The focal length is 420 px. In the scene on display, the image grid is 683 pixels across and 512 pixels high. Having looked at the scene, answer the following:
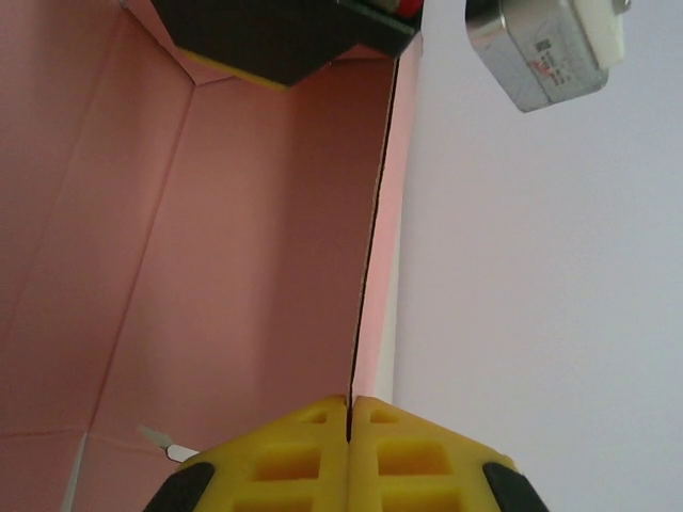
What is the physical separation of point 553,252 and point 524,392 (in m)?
0.17

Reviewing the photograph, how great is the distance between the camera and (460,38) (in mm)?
511

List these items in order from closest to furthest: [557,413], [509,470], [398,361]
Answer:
[509,470] → [557,413] → [398,361]

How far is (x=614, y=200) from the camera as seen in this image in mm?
451

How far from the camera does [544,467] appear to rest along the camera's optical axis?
19.54 inches

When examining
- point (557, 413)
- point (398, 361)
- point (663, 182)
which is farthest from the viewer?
point (398, 361)

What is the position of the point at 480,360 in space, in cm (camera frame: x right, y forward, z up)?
(17.2, 52.2, -13.1)

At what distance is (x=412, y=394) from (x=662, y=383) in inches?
11.06

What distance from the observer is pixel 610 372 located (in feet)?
1.51

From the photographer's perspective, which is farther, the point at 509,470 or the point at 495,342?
the point at 495,342

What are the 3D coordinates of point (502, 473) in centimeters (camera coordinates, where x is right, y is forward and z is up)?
(2.3, 6.1, -3.2)

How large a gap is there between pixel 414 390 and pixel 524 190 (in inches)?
11.58

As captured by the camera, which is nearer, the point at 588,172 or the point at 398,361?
the point at 588,172

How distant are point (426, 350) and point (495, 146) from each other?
0.27m

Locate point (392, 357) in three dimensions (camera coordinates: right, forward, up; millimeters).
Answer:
(65, 558, -137)

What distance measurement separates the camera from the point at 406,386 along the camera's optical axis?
567 millimetres

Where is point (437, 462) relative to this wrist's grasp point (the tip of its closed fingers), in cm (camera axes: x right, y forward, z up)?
(1.4, -2.5, 0.1)

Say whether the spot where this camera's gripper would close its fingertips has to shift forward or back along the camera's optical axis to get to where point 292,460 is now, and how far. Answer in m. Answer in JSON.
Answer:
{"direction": "back", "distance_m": 0.022}

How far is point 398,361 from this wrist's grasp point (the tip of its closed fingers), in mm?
494

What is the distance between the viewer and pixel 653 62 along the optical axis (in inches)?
16.90

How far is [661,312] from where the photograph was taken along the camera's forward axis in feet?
1.44

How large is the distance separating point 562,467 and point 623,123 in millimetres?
398

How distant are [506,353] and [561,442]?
0.12 metres

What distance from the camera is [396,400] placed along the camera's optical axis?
22.63 inches

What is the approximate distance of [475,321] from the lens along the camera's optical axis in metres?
0.52

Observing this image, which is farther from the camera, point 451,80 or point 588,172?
point 451,80

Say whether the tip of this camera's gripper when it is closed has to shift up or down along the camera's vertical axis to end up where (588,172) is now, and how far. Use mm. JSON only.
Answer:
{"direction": "up", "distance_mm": 129}
